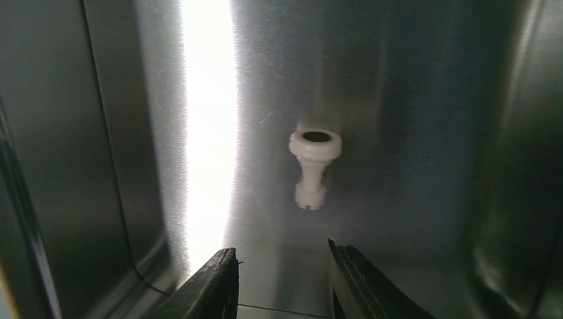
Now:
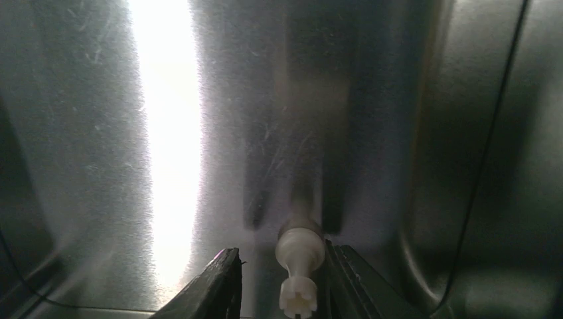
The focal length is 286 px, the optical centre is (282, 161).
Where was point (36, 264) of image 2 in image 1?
[147, 253]
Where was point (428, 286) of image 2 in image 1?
[511, 300]
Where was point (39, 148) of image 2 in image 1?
[169, 154]
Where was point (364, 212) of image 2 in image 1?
[451, 223]
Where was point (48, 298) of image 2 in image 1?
[152, 285]
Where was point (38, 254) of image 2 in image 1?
[150, 245]
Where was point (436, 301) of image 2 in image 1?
[520, 317]
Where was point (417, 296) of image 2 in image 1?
[500, 310]
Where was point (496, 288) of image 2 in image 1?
out of view
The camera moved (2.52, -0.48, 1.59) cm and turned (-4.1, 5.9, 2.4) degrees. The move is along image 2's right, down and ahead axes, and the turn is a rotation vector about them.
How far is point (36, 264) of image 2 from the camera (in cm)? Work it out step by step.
Match in image 1: (147, 253)
Lens distortion: small
Without the rotation = (147, 253) rotated by (4.1, -5.9, -2.4) degrees = (116, 242)
Shift in x = 116 − 36 = 80 px
Pixels from centre = 116 − 282 = -166 px
Depth = (focal length × move right − pixels from centre × move ahead) / shift = (286 × 2.52 − (-166) × 1.59) / 80 = (720.72 − (-263.94)) / 80 = 984.66 / 80 = 12.3 cm
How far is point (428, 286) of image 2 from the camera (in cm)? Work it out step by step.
Match in image 1: (511, 300)
Lens distortion: small
Without the rotation = (511, 300) rotated by (4.1, -5.9, -2.4) degrees = (465, 259)
Shift in x = 465 − 428 = 37 px
Pixels from centre = 465 − 282 = 183 px
Depth = (focal length × move right − pixels from centre × move ahead) / shift = (286 × 2.52 − 183 × 1.59) / 37 = (720.72 − 290.97) / 37 = 429.75 / 37 = 11.6 cm
